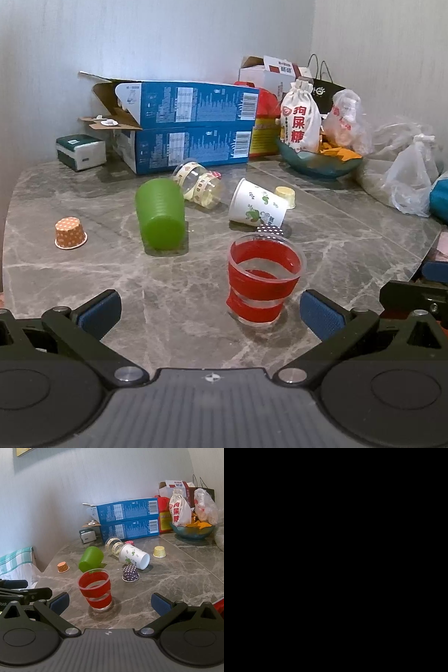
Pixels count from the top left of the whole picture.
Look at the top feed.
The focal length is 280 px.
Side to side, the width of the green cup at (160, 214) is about 6 cm.
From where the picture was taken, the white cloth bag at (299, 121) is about 61 cm away.
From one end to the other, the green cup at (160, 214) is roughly 11 cm.
